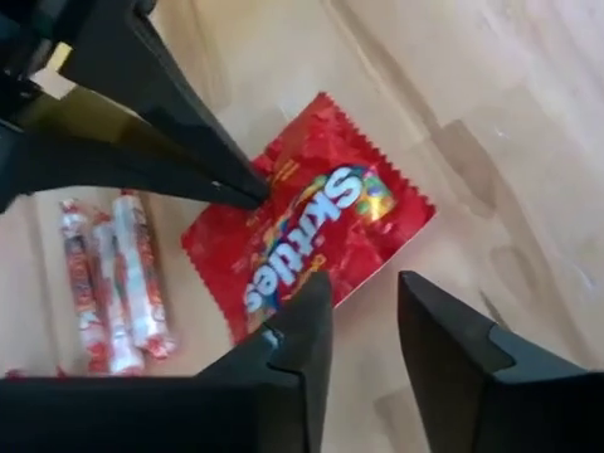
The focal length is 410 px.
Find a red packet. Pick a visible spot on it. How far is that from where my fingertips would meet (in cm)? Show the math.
Where the fingertips would meet: at (375, 295), depth: about 10.9 cm
Red packet: at (344, 212), depth: about 13.6 cm
Ahead = object depth - fingertip depth = 13.6 - 10.9 = 2.7 cm
Right of the fingertips: about -0.8 cm
Down from the fingertips: about -2.3 cm
Straight-line distance = sqrt(ahead^2 + right^2 + down^2) = sqrt(2.7^2 + (-0.8)^2 + (-2.3)^2) = 3.6 cm
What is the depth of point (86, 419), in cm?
3.6
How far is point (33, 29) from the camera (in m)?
0.102
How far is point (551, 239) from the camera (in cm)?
11.2
